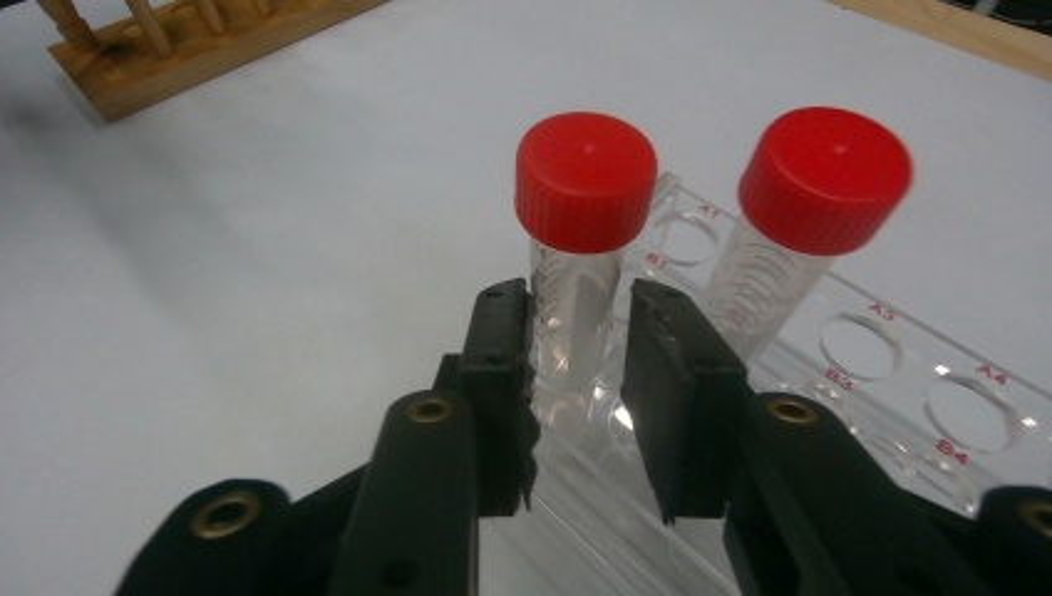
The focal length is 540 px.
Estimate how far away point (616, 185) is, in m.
0.07
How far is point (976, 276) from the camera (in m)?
0.22
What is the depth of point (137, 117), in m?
0.28
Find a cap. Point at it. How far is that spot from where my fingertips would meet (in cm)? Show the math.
Where the fingertips would meet: at (567, 329), depth ≈ 11.2 cm
Cap: at (586, 160), depth ≈ 7.2 cm
Ahead = object depth − fingertip depth = 7.2 − 11.2 = -4.0 cm
Right of the fingertips ≈ -0.1 cm
Down from the fingertips ≈ -2.5 cm
Straight-line distance = √(ahead² + right² + down²) = √((-4.0)² + (-0.1)² + (-2.5)²) = 4.7 cm
